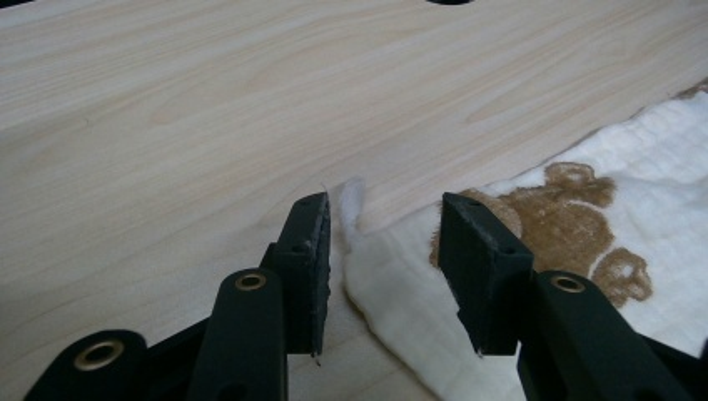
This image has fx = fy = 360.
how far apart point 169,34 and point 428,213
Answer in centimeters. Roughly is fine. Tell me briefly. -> The estimated distance from point 428,213 to point 169,34 is 16 cm.
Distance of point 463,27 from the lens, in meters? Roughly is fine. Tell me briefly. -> Seen from the camera, point 463,27 lies at a depth of 0.20 m.
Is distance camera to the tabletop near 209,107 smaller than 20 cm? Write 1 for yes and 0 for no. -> 1
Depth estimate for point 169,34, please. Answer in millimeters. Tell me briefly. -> Relative to the camera, point 169,34 sits at a depth of 184 mm.
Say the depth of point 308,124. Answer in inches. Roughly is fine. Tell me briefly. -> Measured from the camera, point 308,124 is 6 in away.
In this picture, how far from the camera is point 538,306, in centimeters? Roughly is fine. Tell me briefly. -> The distance from the camera to point 538,306 is 7 cm.
